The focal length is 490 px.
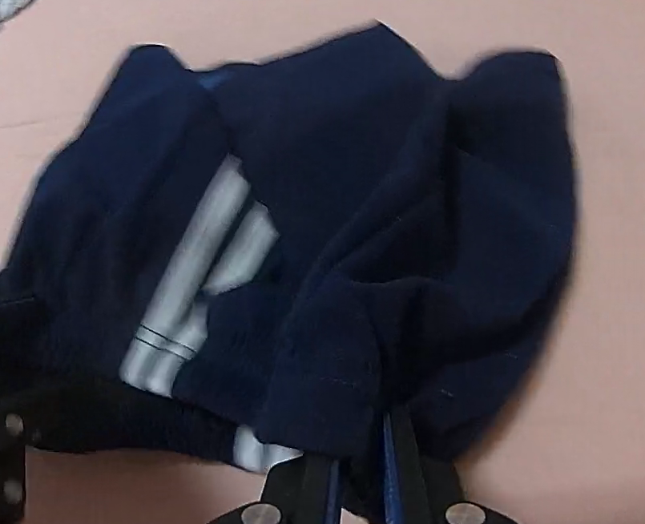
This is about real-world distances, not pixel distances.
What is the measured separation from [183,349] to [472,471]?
11.8 cm

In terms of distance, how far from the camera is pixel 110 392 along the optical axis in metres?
0.186

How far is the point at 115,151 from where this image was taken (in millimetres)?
232

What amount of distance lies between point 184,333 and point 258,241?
47 mm

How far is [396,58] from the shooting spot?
0.228 m

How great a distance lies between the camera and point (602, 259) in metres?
0.183

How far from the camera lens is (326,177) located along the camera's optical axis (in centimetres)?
20.0

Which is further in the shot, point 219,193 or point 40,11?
point 40,11

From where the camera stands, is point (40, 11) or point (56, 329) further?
point (40, 11)

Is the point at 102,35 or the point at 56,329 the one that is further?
the point at 102,35

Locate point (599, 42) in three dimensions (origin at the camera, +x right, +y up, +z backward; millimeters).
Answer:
(160, 134, -241)

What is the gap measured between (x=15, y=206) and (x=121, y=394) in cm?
17.8

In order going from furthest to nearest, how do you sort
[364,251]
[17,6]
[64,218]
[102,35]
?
[17,6]
[102,35]
[64,218]
[364,251]

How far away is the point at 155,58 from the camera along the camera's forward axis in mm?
299

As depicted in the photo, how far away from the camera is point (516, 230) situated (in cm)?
18.1

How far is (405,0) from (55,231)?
24.7 centimetres

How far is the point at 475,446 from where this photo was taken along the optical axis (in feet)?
0.534

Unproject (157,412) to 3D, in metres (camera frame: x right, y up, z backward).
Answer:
(-0.067, -0.059, -0.185)

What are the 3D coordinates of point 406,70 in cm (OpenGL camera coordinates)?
(3.8, 9.0, -21.9)

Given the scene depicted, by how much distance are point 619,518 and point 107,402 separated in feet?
0.666

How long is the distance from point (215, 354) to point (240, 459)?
0.135 ft

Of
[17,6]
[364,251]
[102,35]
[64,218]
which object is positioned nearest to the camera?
[364,251]

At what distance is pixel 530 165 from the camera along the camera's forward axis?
0.646 feet
